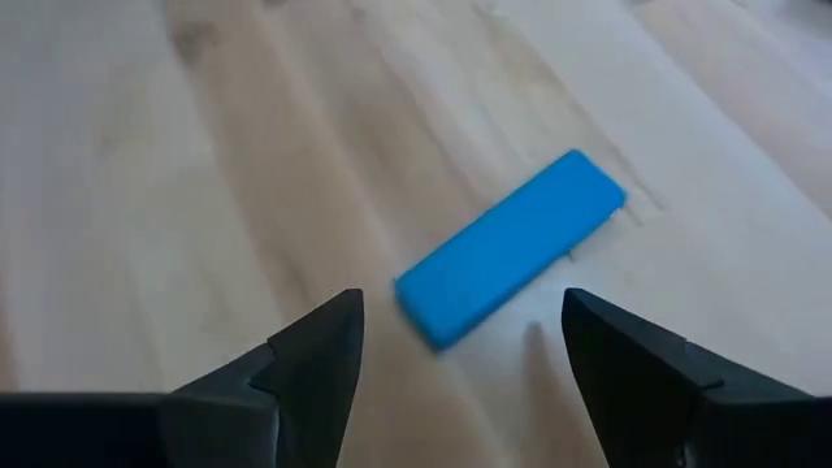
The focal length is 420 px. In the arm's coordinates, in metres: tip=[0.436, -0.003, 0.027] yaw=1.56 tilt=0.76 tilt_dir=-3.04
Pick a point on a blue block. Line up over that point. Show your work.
Blue block: at (511, 247)
Where the gripper would land: (464, 319)
Offset right in the picture ≈ 0.015 m
Offset up in the picture ≈ 0.021 m
Picture right, in the arm's axes = (cos(yaw), sin(yaw)) = (cos(1.56), sin(1.56)) = (0.011, 1.000)
Picture up, in the arm's axes = (-sin(yaw), cos(yaw)) = (-1.000, 0.011)
Move = offset right × picture right + offset up × picture up = 0.015 × (0.011, 1.000) + 0.021 × (-1.000, 0.011) = (-0.021, 0.015) m
New position = tip + move = (0.436, -0.003) + (-0.021, 0.015) = (0.415, 0.012) m
Length of the move = √((-0.021)² + 0.015²) = 0.026 m
Lined up to begin with (within 0.02 m)? 0.026 ≥ 0.02, so no
